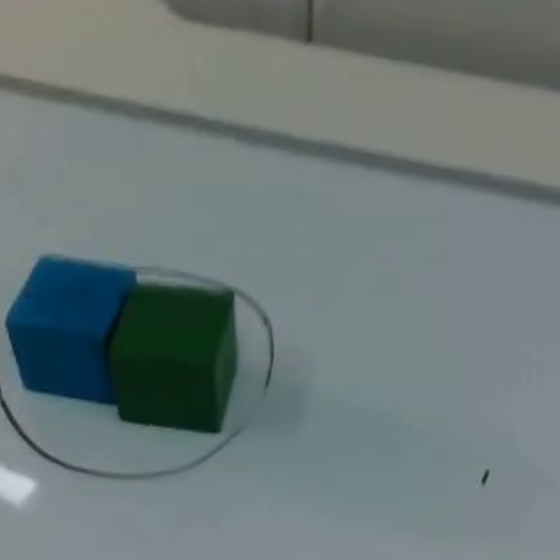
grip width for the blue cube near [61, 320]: 0.050 m.
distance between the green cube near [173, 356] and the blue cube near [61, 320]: 0.057 m.
